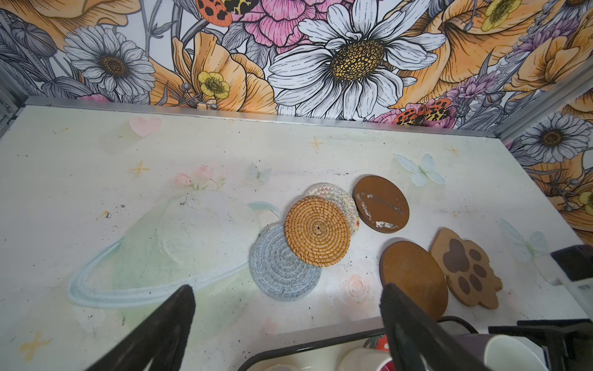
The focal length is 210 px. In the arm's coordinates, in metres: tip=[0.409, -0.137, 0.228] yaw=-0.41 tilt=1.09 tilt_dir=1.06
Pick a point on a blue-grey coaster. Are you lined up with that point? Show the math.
Blue-grey coaster: pixel (285, 277)
Spot straight below the gripper: (254, 324)
Gap right in the picture ≈ 0.038 m
Gap up in the picture ≈ 0.053 m
Picture right, in the arm's axes = (cos(yaw), sin(yaw)) = (cos(-0.41), sin(-0.41)) = (0.917, -0.399)
Picture up, in the arm's axes = (-sin(yaw), cos(yaw)) = (0.399, 0.917)
Move = gap right × picture right + gap up × picture up = 0.038 × (0.917, -0.399) + 0.053 × (0.399, 0.917) = (0.056, 0.033) m
New position = tip + move = (0.409, -0.137) + (0.056, 0.033) = (0.465, -0.104) m
Distance to move = √(0.056² + 0.033²) = 0.065 m
Lined up (within 0.02 m)? 0.065 ≥ 0.02, so no
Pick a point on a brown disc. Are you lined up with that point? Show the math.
Brown disc: pixel (381, 204)
Spot straight below the gripper: (254, 324)
Gap right in the picture ≈ 0.220 m
Gap up in the picture ≈ 0.175 m
Picture right, in the arm's axes = (cos(yaw), sin(yaw)) = (cos(-0.41), sin(-0.41)) = (0.917, -0.399)
Picture up, in the arm's axes = (-sin(yaw), cos(yaw)) = (0.399, 0.917)
Move = gap right × picture right + gap up × picture up = 0.220 × (0.917, -0.399) + 0.175 × (0.399, 0.917) = (0.272, 0.073) m
New position = tip + move = (0.409, -0.137) + (0.272, 0.073) = (0.681, -0.064) m
Distance to move = √(0.272² + 0.073²) = 0.282 m
Lined up (within 0.02 m)? 0.282 ≥ 0.02, so no
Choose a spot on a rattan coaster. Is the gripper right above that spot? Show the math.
Rattan coaster: pixel (316, 226)
Spot straight below the gripper: (254, 324)
Gap right in the picture ≈ 0.087 m
Gap up in the picture ≈ 0.125 m
Picture right, in the arm's axes = (cos(yaw), sin(yaw)) = (cos(-0.41), sin(-0.41)) = (0.917, -0.399)
Picture up, in the arm's axes = (-sin(yaw), cos(yaw)) = (0.399, 0.917)
Move = gap right × picture right + gap up × picture up = 0.087 × (0.917, -0.399) + 0.125 × (0.399, 0.917) = (0.130, 0.080) m
New position = tip + move = (0.409, -0.137) + (0.130, 0.080) = (0.539, -0.057) m
Distance to move = √(0.130² + 0.080²) = 0.153 m
Lined up (within 0.02 m)? 0.153 ≥ 0.02, so no
